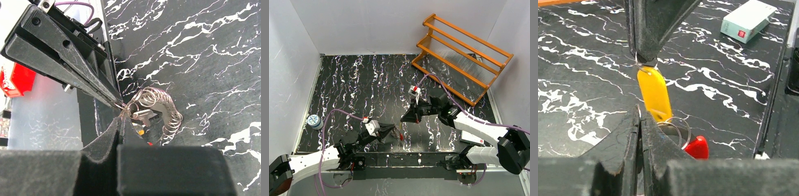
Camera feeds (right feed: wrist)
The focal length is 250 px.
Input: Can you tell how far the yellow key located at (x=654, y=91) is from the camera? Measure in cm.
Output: About 15.9cm.
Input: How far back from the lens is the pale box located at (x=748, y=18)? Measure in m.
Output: About 0.466m from the camera.
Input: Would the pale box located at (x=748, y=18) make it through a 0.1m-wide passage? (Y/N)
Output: Y
